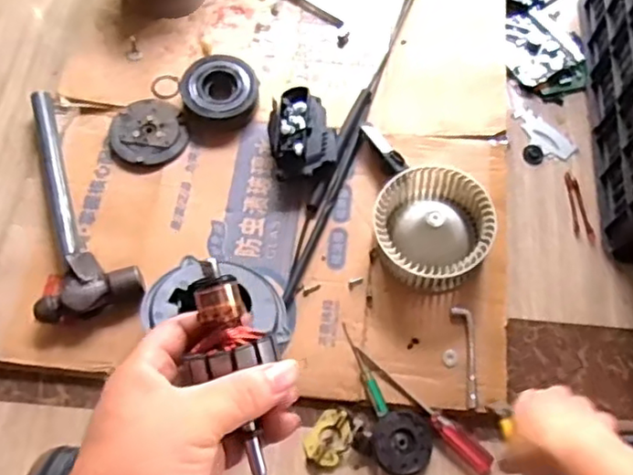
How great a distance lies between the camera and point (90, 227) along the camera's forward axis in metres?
0.837

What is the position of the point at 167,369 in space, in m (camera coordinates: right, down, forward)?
(-0.075, 0.066, 0.324)

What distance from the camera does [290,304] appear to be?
78.3cm

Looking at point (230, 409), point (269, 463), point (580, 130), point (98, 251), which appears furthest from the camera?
point (580, 130)

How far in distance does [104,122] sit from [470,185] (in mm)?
510

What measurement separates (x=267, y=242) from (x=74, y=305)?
239 mm

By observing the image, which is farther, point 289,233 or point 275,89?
point 275,89

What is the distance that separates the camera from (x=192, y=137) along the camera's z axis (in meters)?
0.888

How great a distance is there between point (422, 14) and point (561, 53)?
22.0 centimetres

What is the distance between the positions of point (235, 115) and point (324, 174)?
0.160 m

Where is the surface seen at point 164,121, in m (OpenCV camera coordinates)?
(-0.211, -0.163, 0.889)

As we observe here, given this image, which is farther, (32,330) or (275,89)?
(275,89)

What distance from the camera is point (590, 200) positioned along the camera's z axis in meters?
0.854

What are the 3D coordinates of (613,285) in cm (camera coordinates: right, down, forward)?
(39.3, 6.4, 81.4)

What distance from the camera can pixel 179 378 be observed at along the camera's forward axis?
1.093 feet

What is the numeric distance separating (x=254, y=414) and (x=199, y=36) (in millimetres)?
793

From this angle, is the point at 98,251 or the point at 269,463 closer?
the point at 269,463

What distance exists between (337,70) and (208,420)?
2.419 ft

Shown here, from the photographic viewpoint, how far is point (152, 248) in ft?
2.692

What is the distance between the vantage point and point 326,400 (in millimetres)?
742

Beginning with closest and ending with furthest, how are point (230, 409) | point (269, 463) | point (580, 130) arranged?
point (230, 409), point (269, 463), point (580, 130)

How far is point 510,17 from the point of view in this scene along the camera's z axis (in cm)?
96.2

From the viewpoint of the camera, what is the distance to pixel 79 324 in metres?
0.780
